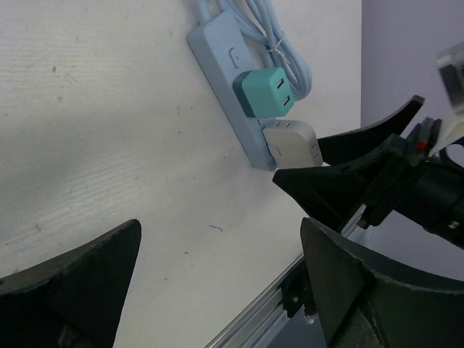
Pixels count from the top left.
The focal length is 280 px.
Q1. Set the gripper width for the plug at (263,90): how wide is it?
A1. About 4.8 cm.

